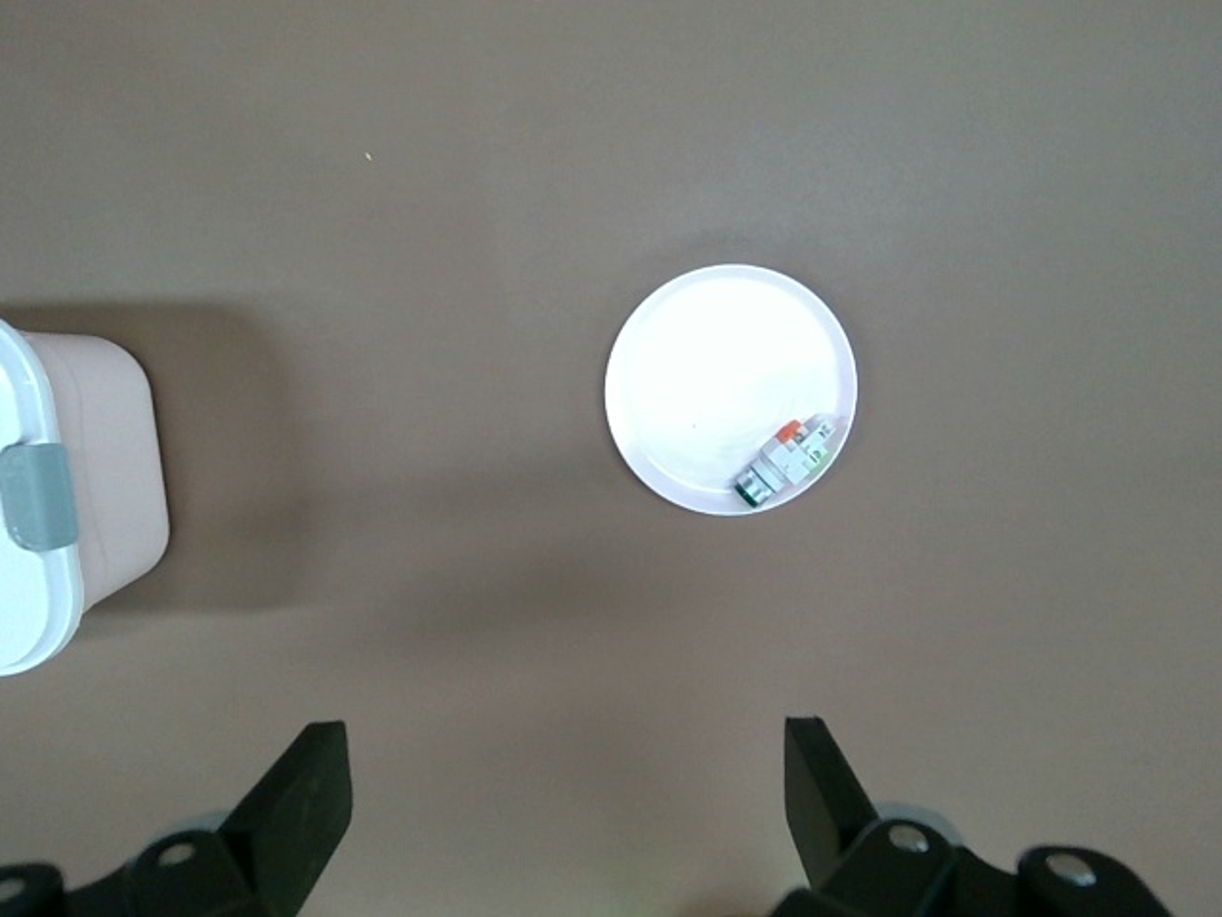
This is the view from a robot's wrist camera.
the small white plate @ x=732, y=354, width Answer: 18.5cm
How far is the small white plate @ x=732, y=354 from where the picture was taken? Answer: 55.1cm
